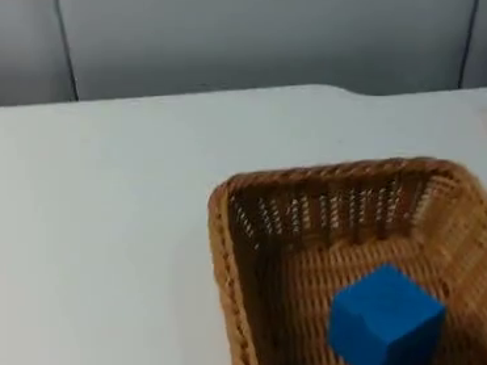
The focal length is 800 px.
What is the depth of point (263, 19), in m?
0.799
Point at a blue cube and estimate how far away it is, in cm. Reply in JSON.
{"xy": [385, 330], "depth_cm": 48.7}
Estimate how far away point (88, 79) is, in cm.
84.7
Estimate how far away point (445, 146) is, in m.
0.716
